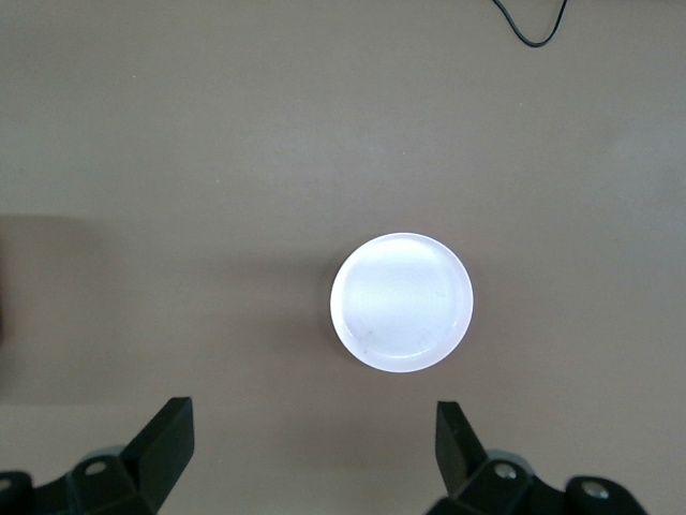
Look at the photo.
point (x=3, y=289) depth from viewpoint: 0.54 m.
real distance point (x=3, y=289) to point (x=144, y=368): 0.21 m.
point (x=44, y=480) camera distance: 0.58 m.
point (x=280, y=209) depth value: 0.54 m.
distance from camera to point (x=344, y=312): 0.55 m.
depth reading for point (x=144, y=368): 0.56 m.
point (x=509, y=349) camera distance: 0.57 m.
